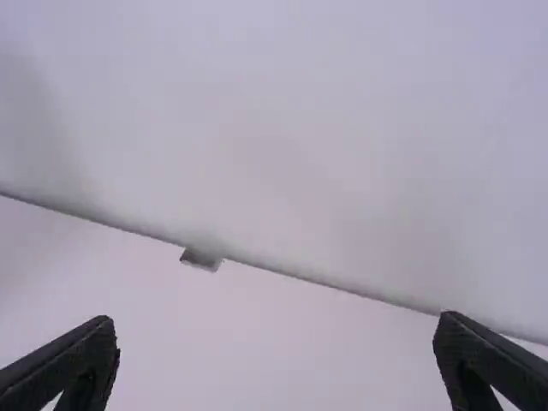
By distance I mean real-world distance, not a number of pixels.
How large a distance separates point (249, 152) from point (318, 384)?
303 mm

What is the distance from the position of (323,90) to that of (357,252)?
241 millimetres

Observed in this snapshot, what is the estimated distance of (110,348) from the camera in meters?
0.092

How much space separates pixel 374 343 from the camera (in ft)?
1.513

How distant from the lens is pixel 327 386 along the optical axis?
41.4 cm

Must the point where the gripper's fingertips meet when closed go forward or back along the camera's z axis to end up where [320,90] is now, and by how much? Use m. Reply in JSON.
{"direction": "forward", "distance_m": 0.263}

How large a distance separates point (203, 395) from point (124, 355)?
0.374 feet

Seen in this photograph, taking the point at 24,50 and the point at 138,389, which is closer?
the point at 138,389

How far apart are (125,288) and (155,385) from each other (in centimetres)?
15.6

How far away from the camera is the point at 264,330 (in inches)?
18.26

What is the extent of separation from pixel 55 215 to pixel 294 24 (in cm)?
52.3

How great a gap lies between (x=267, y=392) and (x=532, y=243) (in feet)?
1.202

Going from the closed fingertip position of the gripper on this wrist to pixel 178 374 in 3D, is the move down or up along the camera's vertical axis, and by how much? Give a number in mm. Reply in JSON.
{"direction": "down", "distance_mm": 168}

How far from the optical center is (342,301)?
0.508 meters

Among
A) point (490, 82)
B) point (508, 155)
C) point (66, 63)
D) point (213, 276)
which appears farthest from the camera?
point (213, 276)

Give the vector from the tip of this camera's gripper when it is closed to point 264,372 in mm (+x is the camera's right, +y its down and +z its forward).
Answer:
(-14, 171, 325)

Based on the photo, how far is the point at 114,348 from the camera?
9.5 centimetres

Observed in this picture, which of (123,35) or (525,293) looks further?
(525,293)

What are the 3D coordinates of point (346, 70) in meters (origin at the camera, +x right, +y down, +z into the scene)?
(0.072, -0.140, 0.338)

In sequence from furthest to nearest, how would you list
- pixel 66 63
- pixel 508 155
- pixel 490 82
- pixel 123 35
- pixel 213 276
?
pixel 213 276, pixel 66 63, pixel 123 35, pixel 508 155, pixel 490 82

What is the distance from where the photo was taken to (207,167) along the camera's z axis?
0.469 meters

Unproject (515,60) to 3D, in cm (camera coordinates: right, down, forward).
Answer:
(21.2, -13.2, 29.3)

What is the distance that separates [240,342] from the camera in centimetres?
44.7

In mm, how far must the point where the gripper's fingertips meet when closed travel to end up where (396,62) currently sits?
309

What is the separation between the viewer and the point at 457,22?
28.8cm

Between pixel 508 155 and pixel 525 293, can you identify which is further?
pixel 525 293

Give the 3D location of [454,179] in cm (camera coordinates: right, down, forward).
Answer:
(20.3, -3.4, 37.8)
